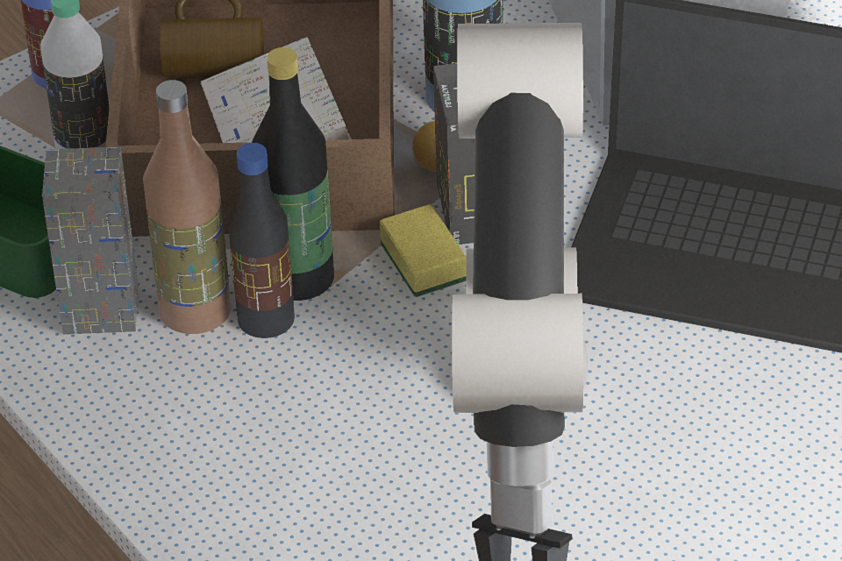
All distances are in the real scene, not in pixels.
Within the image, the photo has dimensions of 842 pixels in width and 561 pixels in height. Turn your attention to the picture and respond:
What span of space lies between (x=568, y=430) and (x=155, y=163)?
493mm

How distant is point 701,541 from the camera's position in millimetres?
3005

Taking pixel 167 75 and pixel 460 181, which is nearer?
pixel 460 181

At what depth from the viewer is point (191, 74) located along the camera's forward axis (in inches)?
137.89

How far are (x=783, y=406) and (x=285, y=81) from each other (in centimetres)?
59.9

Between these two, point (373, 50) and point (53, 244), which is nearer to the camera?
point (53, 244)

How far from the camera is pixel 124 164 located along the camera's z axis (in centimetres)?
326.9

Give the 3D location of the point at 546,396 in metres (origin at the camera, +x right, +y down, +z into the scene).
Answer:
(0.106, 0.097, 2.602)

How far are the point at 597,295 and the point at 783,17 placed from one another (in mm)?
408

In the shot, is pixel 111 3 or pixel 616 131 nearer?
pixel 616 131

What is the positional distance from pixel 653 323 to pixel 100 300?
0.574m

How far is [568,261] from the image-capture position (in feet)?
10.047

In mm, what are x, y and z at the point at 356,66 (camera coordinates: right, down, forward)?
(-73, -244, 3532)

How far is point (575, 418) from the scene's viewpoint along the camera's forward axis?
3128 mm

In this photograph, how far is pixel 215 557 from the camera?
3.007 metres

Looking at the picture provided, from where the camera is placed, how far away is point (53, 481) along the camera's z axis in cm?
423.4

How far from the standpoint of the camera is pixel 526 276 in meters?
2.627

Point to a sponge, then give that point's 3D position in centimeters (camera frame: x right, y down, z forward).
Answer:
(423, 250), at (0.2, -3.2, 326.1)
